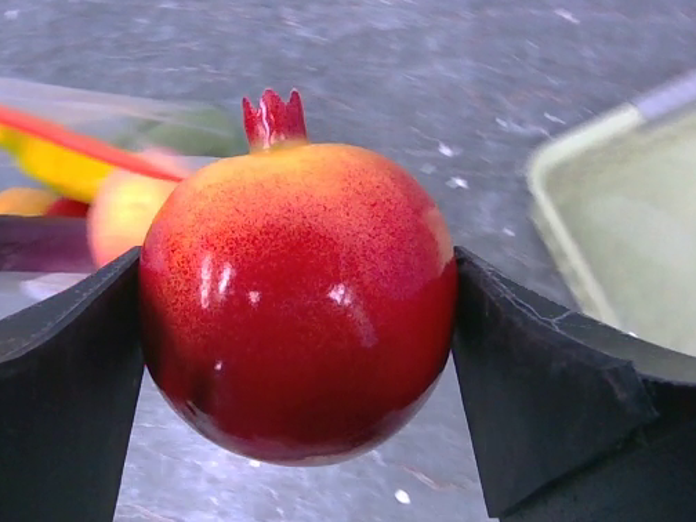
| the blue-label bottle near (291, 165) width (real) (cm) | not visible |
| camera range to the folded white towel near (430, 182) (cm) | not in the image |
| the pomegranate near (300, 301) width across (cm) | 7.1 |
